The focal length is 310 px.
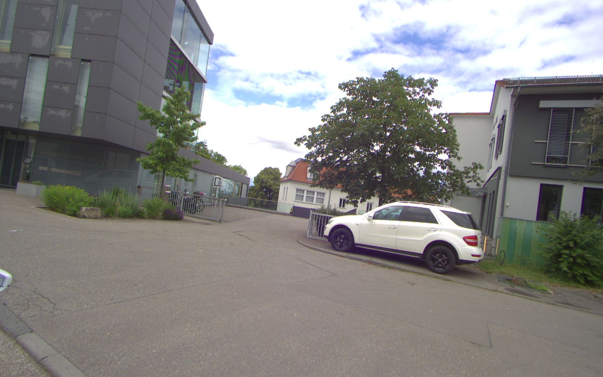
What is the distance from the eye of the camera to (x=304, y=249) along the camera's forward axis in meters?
9.68

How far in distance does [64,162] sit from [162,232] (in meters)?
11.9

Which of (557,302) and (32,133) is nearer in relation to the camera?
(557,302)

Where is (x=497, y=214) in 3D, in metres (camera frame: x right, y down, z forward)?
(9.07, 0.77, 14.48)

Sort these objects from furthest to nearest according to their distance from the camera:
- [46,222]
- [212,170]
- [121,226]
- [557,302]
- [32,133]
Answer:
[212,170]
[32,133]
[121,226]
[46,222]
[557,302]

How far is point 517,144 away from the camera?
46.7 ft

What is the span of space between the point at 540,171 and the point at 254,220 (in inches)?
599

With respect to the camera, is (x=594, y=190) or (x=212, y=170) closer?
(x=594, y=190)

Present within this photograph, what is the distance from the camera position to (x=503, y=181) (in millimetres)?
14443

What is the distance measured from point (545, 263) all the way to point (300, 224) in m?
13.3

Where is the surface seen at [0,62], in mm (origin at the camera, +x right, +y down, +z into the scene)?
(-13395, -5735, 13731)

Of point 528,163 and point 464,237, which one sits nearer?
point 464,237

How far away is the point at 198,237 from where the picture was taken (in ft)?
30.1

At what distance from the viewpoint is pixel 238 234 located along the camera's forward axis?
11344 mm

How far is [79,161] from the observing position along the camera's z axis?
1661 cm

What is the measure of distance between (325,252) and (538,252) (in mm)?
6800

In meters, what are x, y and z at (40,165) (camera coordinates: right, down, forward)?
(-14.03, -1.61, 16.53)

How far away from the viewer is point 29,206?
10.2 meters

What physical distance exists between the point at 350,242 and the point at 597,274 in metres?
7.19

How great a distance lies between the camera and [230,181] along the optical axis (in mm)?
37367

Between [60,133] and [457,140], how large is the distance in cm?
1591

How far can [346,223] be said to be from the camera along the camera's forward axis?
9722mm

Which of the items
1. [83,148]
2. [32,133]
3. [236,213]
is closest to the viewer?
[32,133]
